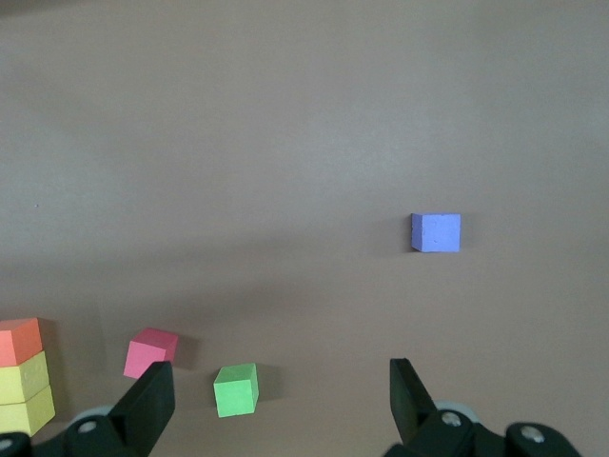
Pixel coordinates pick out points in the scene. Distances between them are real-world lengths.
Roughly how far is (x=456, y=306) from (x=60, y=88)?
76.2cm

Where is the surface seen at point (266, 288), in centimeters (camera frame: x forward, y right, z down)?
(63.5, -6.9, 10.1)

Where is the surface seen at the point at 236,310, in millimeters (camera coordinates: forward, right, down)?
(639, -122, 140)

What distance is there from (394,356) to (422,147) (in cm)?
36.4

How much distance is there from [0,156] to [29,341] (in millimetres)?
315

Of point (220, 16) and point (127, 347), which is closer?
point (220, 16)

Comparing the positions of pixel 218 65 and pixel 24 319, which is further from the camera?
pixel 24 319

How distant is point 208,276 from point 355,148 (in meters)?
0.330

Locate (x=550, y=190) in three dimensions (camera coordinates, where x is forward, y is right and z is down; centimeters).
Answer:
(61.6, 41.1, -6.6)

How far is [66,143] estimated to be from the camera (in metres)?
0.611

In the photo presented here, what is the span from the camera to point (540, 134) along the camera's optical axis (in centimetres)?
60.7

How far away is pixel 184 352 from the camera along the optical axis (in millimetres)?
647

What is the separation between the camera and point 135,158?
24.16 inches

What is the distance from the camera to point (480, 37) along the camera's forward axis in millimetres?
592

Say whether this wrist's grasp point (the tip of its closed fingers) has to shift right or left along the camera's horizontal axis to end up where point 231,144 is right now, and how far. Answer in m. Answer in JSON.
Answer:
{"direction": "left", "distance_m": 0.114}

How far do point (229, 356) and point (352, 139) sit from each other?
0.430 metres

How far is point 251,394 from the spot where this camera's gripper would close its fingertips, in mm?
479

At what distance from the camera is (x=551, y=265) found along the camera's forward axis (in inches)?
24.76

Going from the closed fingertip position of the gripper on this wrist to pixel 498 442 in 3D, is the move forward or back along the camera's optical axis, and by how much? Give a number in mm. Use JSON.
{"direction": "back", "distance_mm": 63}

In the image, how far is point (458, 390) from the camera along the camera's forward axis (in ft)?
2.142

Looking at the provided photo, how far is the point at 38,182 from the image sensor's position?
2.026ft

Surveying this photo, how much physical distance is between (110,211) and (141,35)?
0.964ft

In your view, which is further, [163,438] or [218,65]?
[163,438]

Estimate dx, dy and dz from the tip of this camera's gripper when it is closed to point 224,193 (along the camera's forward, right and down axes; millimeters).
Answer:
(455, -128, -121)

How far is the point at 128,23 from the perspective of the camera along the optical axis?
1.941 ft
